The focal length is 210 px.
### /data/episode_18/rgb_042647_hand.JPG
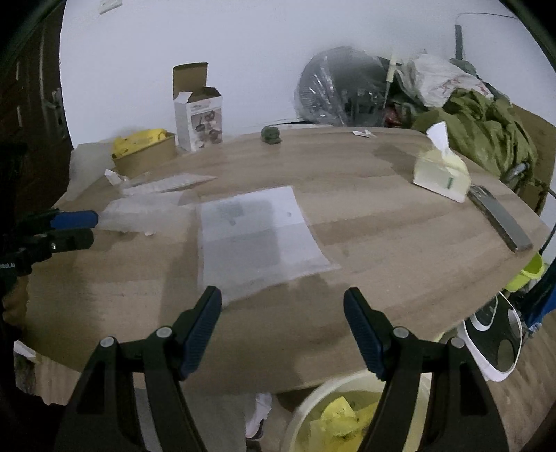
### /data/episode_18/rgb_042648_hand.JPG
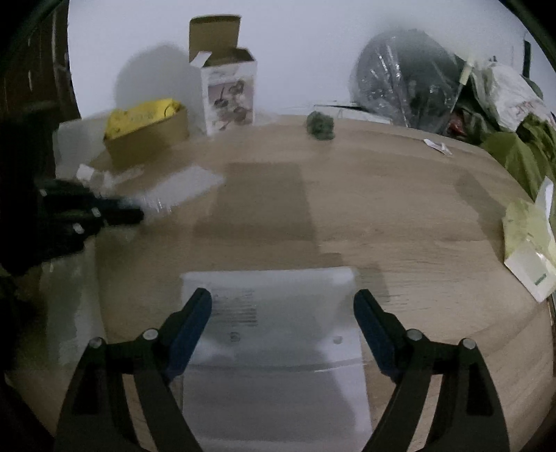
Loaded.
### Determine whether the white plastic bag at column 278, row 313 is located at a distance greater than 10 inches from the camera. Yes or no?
No.

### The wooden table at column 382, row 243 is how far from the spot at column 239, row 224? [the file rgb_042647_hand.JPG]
~6.0 inches.

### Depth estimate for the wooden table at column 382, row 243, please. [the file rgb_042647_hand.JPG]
~7.7 inches.

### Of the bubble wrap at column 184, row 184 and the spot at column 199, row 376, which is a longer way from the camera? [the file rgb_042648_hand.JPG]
The bubble wrap at column 184, row 184.

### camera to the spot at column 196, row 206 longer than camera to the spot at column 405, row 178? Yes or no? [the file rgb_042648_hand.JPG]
No.

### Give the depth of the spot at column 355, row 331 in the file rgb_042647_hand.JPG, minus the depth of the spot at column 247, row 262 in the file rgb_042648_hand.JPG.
-2.5 inches.

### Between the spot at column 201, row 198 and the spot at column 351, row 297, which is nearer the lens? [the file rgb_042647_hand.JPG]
The spot at column 351, row 297.

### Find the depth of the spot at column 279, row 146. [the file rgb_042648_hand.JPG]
~11.3 inches.

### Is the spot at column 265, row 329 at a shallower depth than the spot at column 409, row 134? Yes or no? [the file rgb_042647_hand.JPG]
Yes.

